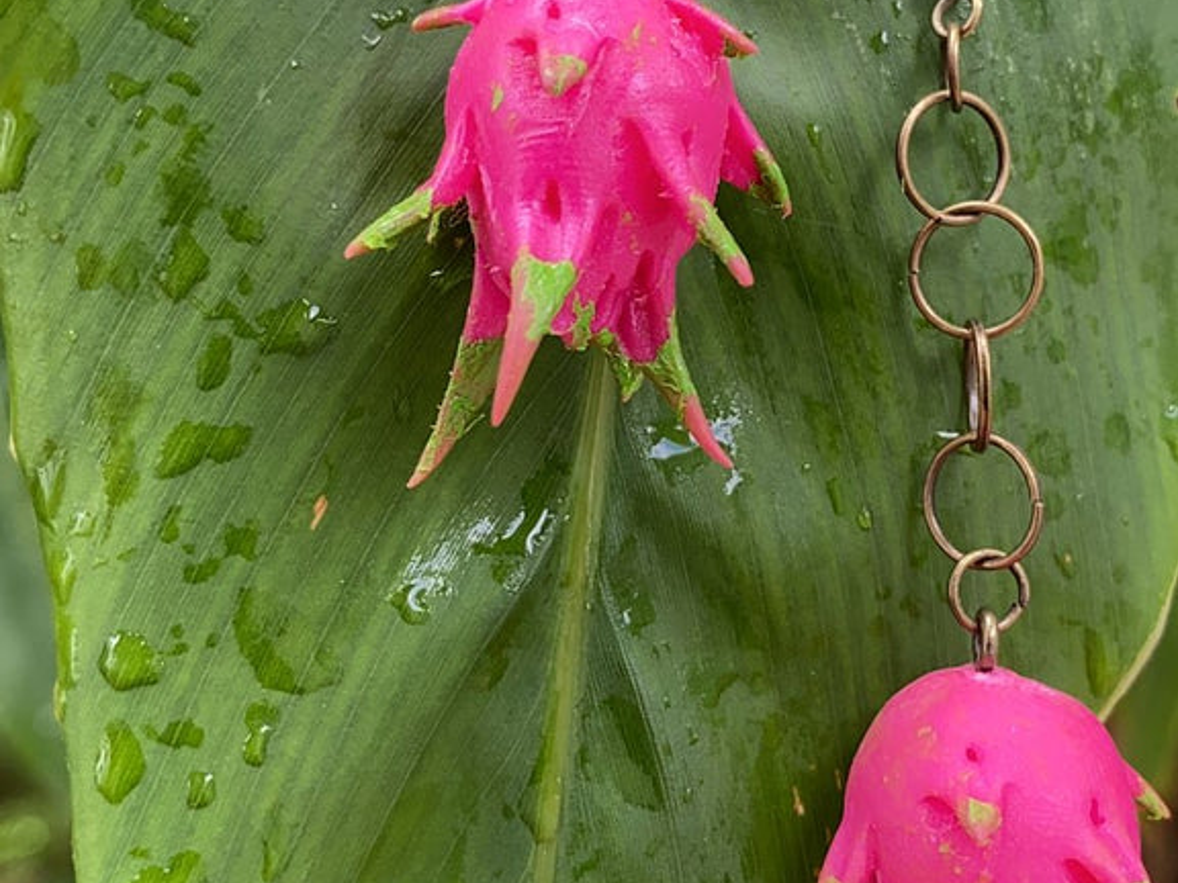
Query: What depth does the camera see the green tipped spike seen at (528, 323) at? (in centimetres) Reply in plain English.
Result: Somewhere near 14.9 cm.
